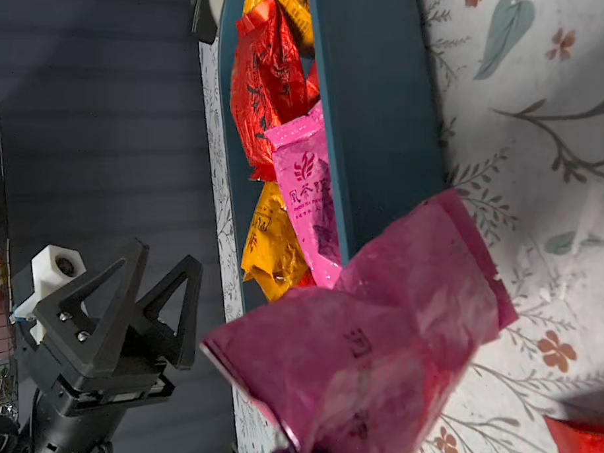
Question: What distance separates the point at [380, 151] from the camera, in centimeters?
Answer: Roughly 18.2 cm.

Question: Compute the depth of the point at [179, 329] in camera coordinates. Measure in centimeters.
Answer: Roughly 33.7 cm.

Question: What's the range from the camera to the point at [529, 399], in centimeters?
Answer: Roughly 17.8 cm.

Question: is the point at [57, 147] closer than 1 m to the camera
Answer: Yes.

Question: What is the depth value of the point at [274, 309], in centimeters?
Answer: Roughly 9.3 cm.

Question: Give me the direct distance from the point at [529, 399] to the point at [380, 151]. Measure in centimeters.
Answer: Roughly 11.1 cm.

